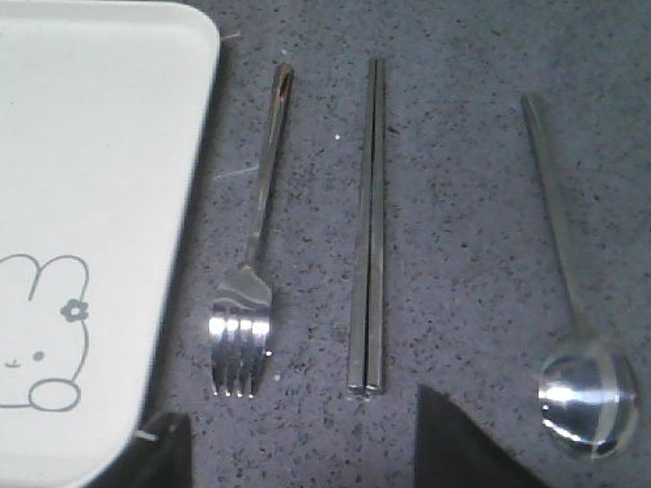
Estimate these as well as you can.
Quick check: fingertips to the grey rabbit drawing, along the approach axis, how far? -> 14.0 centimeters
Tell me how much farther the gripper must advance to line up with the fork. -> 14.8 centimeters
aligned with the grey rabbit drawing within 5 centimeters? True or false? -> false
